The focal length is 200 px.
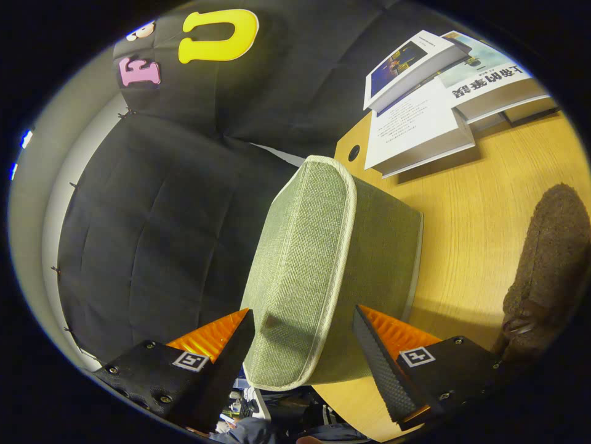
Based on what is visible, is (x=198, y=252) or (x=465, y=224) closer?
(x=465, y=224)

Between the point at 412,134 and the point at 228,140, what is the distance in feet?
3.047

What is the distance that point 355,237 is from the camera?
16.9cm

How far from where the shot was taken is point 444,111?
0.135 metres

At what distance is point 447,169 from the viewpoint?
20.0 centimetres

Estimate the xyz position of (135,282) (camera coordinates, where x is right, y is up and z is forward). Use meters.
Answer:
(-0.759, -0.310, 0.689)

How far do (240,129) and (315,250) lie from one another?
0.892 metres

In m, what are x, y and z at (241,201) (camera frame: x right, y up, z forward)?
(-0.246, 0.105, 0.887)

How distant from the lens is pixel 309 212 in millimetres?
159

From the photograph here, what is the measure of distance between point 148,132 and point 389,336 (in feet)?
4.252

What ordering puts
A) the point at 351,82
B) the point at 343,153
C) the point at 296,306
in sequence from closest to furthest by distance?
the point at 296,306 < the point at 351,82 < the point at 343,153

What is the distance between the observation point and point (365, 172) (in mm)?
425

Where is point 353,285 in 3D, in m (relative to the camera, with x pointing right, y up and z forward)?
(0.050, -0.063, 0.163)

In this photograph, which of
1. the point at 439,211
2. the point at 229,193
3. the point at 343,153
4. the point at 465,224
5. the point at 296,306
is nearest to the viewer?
the point at 296,306

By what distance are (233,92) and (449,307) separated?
2.884 ft

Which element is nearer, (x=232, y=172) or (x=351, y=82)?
(x=351, y=82)

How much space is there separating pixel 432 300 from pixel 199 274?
86.2 cm

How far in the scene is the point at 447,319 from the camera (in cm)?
13.9

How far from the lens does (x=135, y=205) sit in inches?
29.72

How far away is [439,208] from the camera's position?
20.5 cm

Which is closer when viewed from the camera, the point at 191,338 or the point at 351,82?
the point at 191,338

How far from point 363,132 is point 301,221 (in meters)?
0.475

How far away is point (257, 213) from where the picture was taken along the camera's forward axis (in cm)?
89.8
